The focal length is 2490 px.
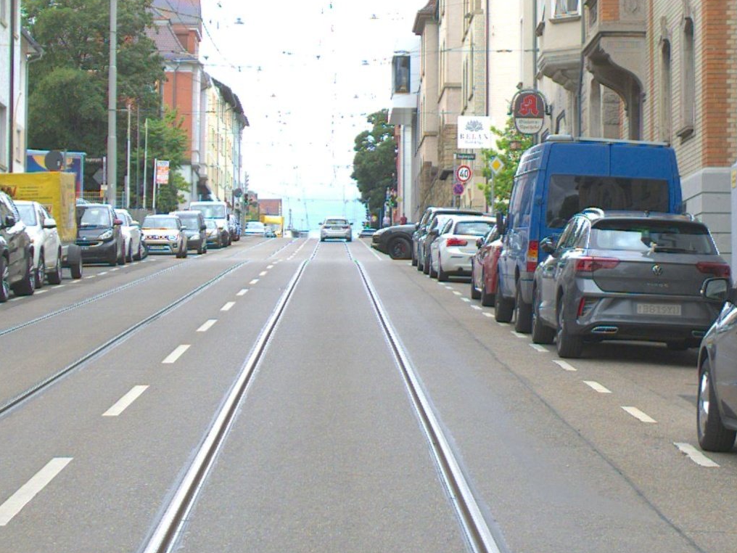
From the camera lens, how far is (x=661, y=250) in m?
25.1

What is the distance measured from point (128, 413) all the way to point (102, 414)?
0.20 m

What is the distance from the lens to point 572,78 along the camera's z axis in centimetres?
6675

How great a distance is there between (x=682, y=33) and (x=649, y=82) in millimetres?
4556

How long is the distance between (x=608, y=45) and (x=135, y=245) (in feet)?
41.1

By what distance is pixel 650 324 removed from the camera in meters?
24.9

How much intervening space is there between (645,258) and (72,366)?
6.02 m

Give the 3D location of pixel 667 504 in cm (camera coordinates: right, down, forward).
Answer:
(157, 119, 1307)

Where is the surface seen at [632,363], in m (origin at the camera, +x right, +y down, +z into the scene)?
(2.64, 0.87, 24.99)

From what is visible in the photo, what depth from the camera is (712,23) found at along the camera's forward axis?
4128 cm

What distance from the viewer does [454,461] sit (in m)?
14.9

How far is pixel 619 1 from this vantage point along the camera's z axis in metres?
47.1

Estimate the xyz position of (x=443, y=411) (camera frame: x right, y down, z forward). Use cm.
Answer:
(56, 101, 1865)

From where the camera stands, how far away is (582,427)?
17.5 meters

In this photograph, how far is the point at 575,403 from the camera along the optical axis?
19.3 meters

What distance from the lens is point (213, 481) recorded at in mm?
13843

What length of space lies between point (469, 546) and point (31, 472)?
138 inches
